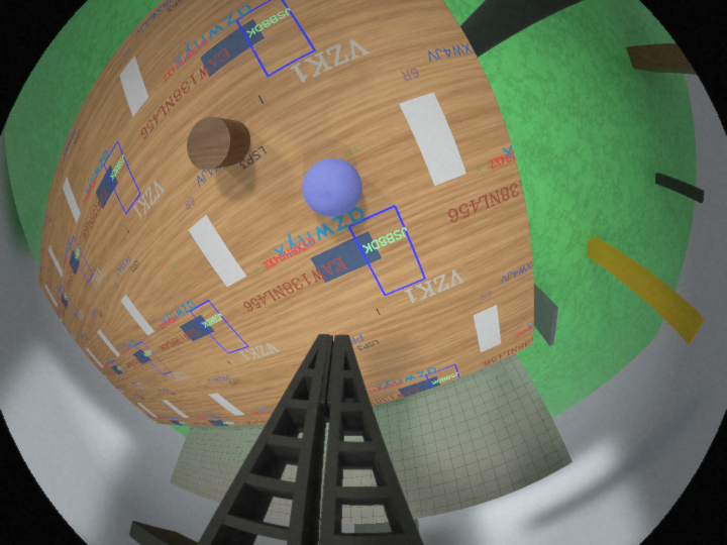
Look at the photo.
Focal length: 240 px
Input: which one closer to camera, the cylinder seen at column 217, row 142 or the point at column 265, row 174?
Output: the cylinder seen at column 217, row 142
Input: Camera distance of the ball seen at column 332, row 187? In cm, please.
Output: about 14.4 cm
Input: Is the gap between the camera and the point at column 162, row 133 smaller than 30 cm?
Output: yes
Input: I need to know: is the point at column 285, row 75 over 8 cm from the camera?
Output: yes
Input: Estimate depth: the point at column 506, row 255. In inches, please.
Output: about 8.5 in
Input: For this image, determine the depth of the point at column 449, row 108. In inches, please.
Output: about 6.0 in
